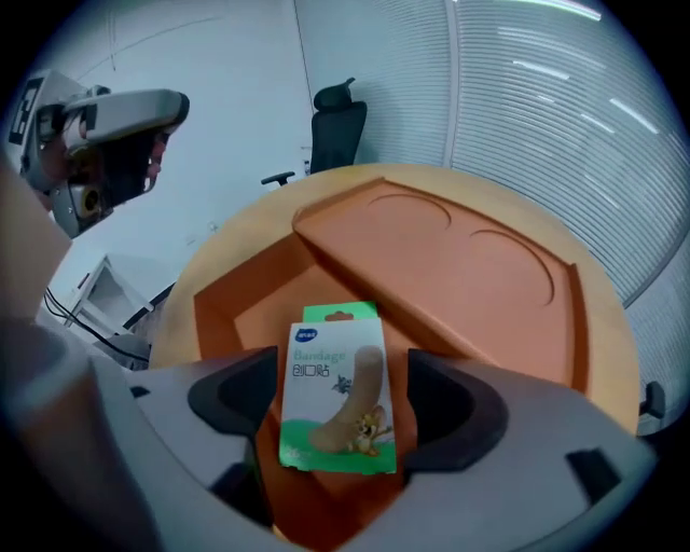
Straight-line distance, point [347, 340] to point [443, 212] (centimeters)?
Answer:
Approximately 15.5 centimeters
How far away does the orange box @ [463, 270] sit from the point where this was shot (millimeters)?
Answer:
Approximately 102 millimeters
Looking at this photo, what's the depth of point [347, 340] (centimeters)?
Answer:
Approximately 10.0 centimeters
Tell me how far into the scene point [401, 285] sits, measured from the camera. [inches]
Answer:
Approximately 3.9 inches
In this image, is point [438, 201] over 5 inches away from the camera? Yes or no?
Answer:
Yes
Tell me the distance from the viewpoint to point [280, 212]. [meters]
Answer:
Approximately 0.333 meters
